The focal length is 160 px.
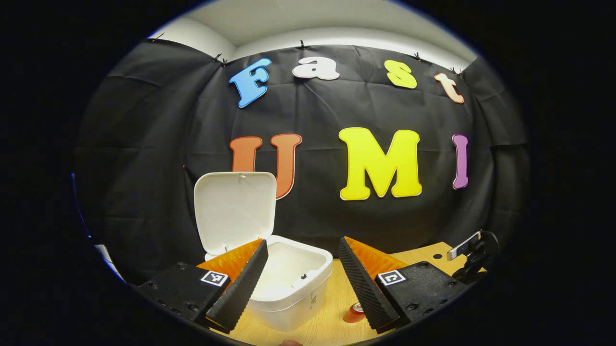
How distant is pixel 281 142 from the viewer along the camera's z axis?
56.9 centimetres

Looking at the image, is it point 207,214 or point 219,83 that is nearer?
point 207,214

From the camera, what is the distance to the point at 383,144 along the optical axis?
0.504 metres

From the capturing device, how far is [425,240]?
47.7 cm

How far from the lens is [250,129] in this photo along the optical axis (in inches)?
23.32

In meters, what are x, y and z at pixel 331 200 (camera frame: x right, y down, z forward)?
(0.086, 0.099, 0.531)

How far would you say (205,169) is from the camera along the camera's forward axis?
56.8cm

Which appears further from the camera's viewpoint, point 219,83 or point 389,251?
point 219,83

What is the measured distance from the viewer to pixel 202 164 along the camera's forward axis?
1.856 feet

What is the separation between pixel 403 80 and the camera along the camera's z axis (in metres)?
0.489

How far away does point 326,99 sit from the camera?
55.5 cm

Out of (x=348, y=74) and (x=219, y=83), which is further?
(x=219, y=83)

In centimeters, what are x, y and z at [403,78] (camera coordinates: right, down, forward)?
(47.1, -54.2, 48.8)

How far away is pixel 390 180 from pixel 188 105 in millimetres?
981

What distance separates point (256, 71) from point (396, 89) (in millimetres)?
693

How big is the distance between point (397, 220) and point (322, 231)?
0.295 meters

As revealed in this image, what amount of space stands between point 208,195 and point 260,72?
73.7cm
